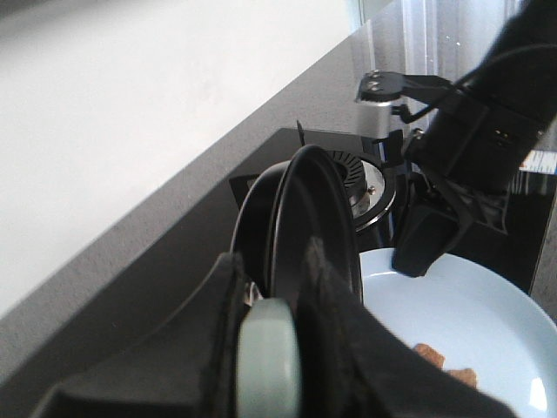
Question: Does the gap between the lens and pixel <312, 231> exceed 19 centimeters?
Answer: yes

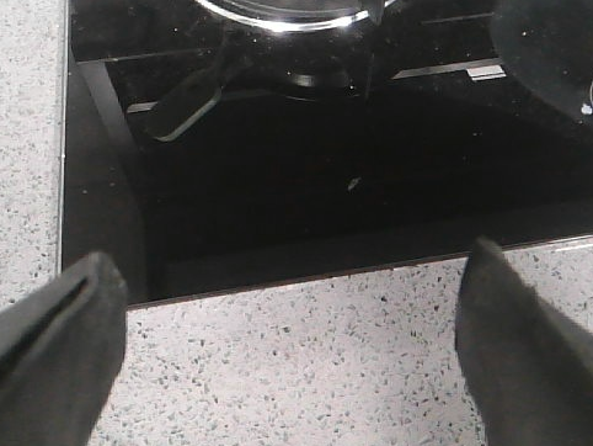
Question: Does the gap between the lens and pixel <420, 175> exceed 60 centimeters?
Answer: no

